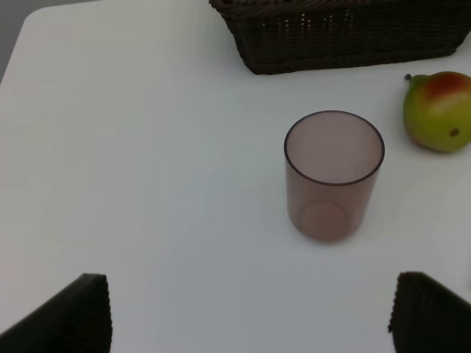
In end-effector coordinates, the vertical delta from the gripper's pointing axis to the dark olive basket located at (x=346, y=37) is 1.2 in up.
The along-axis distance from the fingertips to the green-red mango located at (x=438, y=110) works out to 11.5 in.
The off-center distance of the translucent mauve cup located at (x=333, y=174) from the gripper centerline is 3.1 in right.
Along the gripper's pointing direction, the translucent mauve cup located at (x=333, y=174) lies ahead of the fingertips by 9.7 in.
